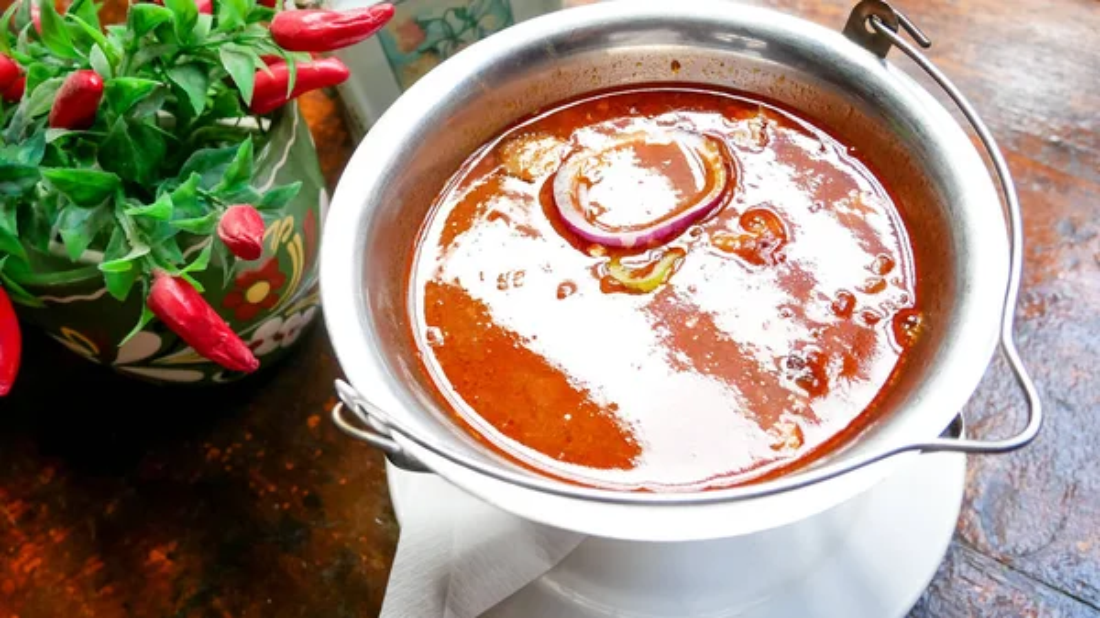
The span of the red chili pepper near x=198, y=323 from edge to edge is 12 millimeters.
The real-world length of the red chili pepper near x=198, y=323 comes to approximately 38 millimeters.
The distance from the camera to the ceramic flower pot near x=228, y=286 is 464 millimeters.
